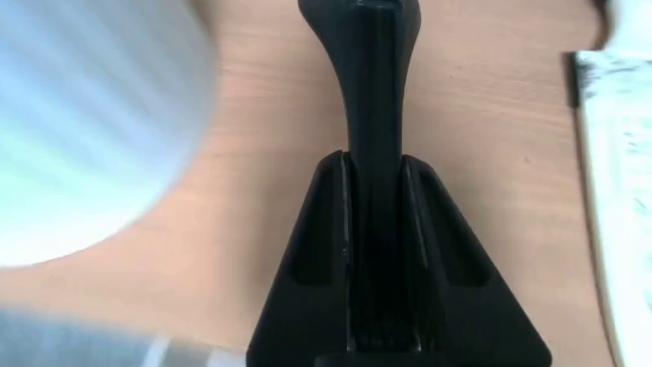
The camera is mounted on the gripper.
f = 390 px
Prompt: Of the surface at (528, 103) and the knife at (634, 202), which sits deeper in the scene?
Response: surface at (528, 103)

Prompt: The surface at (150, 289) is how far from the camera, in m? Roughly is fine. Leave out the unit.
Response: 0.17

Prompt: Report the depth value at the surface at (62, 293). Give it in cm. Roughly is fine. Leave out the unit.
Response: 18

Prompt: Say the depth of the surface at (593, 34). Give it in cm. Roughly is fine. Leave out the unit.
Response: 21

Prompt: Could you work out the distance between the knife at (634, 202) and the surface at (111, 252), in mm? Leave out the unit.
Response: 229

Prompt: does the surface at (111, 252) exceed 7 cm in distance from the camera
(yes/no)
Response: yes

